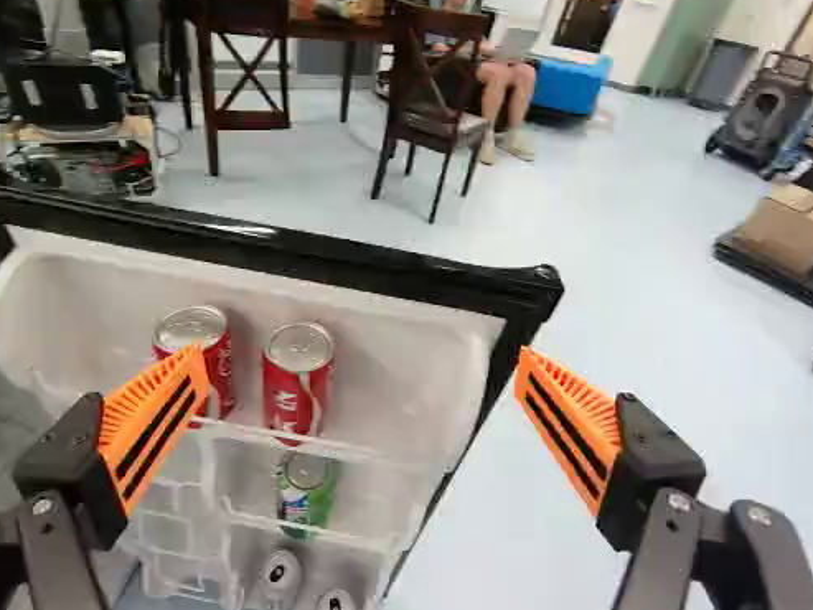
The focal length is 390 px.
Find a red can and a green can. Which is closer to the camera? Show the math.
Red can: pixel (300, 351), depth ~ 30.1 cm
Green can: pixel (307, 478), depth ~ 40.2 cm
Depths: 30.1 < 40.2
Closer: red can
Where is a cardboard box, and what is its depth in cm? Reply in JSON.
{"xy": [795, 228], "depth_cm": 189.8}
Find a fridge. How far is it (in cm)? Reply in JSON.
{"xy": [73, 281], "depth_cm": 33.0}
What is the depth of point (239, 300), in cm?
32.4
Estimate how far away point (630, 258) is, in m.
1.945
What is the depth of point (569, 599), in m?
0.786
